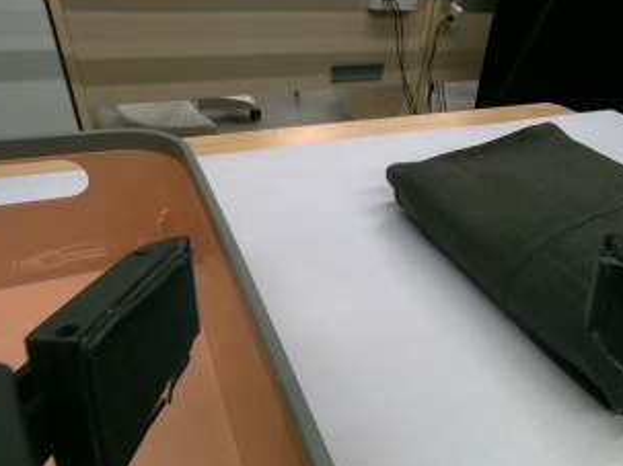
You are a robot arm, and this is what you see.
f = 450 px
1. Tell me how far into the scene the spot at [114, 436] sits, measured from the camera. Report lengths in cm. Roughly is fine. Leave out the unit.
7
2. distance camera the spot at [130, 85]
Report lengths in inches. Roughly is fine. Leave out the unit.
52
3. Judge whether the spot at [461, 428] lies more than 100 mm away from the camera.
yep
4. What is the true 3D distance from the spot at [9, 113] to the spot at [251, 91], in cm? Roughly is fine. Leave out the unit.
67
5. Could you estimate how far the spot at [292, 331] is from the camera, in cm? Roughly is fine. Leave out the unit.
25
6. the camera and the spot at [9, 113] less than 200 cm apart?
yep
